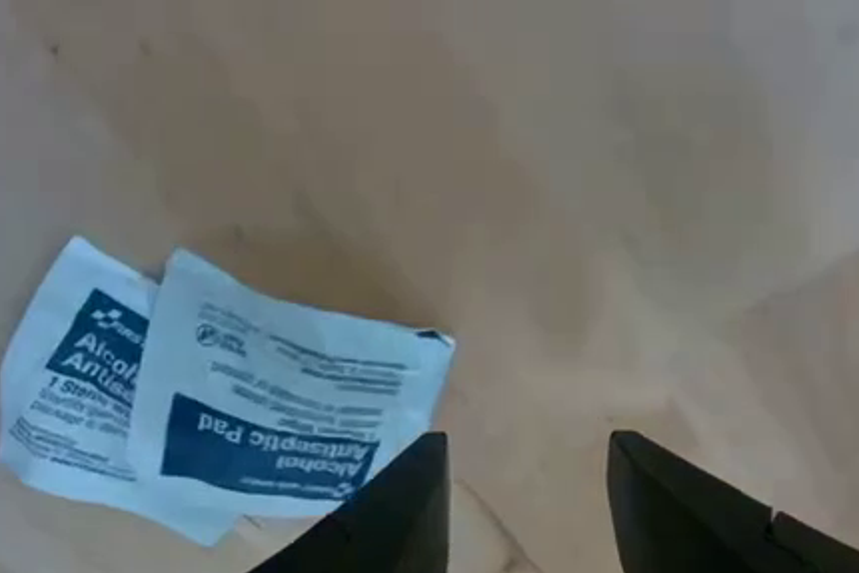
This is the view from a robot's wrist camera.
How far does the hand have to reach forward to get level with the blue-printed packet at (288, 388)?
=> 1.5 centimetres
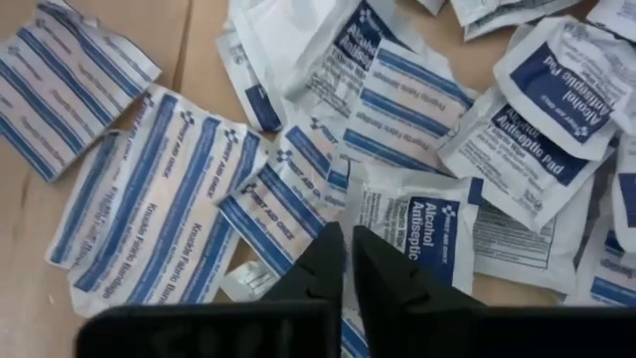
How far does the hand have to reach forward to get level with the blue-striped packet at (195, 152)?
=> 2.4 centimetres
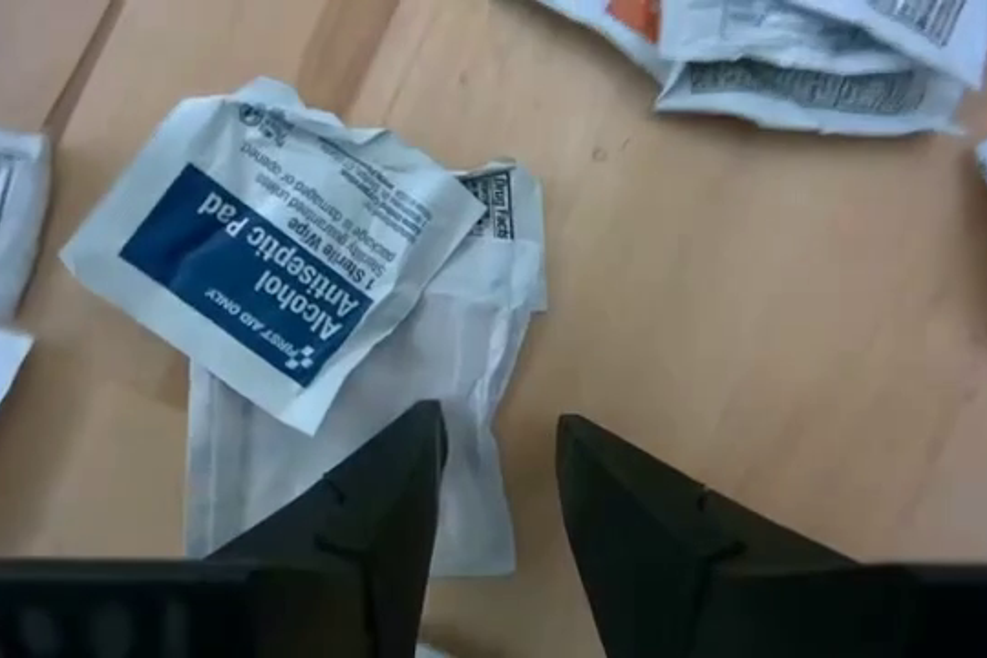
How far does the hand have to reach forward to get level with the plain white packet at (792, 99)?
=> 1.9 centimetres
